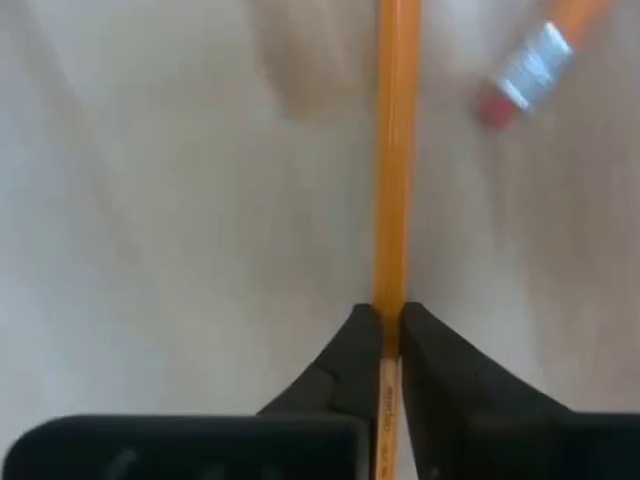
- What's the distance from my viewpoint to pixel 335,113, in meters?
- approx. 0.100 m
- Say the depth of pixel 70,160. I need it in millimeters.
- approx. 108 mm
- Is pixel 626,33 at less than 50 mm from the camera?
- no
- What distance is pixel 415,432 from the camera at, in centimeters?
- approx. 8.2 cm
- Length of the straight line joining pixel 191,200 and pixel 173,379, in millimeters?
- approx. 51 mm
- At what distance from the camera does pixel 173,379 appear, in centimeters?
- approx. 12.6 cm
